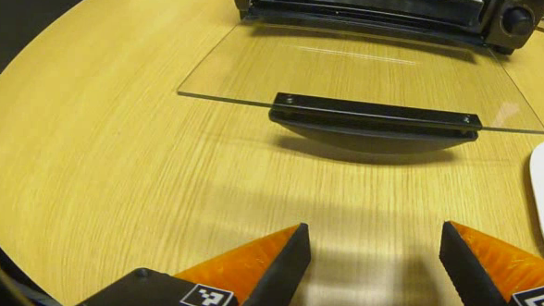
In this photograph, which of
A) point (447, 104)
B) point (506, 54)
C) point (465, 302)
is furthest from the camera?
point (506, 54)

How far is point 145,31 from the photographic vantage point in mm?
309

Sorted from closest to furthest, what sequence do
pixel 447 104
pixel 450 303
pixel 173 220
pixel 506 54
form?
pixel 450 303
pixel 173 220
pixel 447 104
pixel 506 54

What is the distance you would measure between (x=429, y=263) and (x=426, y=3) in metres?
0.269

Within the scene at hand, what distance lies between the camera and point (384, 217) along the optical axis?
16.4 centimetres

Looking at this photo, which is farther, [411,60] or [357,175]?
[411,60]

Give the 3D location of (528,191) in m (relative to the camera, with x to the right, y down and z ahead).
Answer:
(0.175, 0.041, 0.150)

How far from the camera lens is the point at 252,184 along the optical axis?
188 mm

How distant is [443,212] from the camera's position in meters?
0.158

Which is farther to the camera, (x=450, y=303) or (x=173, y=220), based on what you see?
(x=173, y=220)

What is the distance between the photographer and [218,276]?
0.109 metres

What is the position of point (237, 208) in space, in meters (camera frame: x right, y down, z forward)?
(-0.023, 0.038, 0.179)

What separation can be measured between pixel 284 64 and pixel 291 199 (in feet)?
0.460

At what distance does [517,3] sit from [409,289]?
0.978ft

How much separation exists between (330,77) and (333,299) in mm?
191

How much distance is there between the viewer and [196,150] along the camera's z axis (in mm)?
207

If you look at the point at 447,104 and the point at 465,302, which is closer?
the point at 465,302

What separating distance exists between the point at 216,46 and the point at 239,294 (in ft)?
0.825

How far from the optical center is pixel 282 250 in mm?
127

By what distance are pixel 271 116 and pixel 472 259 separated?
0.460 ft

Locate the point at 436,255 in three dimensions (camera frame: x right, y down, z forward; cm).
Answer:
(8.7, 7.2, 14.4)

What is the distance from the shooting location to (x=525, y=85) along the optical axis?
0.208 meters

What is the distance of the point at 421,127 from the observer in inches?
6.29
